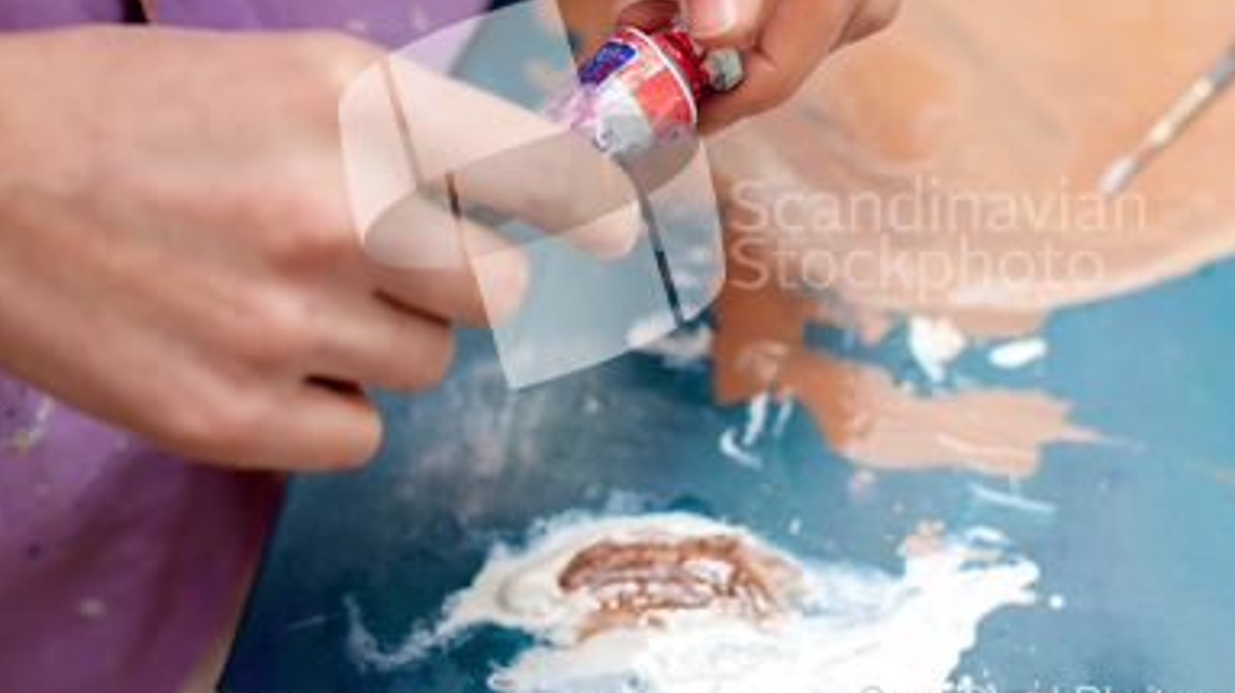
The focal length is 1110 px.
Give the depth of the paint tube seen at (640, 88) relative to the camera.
265 millimeters
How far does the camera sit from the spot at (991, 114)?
394 millimeters
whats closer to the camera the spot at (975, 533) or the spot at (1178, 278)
The spot at (975, 533)
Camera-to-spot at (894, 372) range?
338 millimeters
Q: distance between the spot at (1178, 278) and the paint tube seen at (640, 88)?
197 millimeters
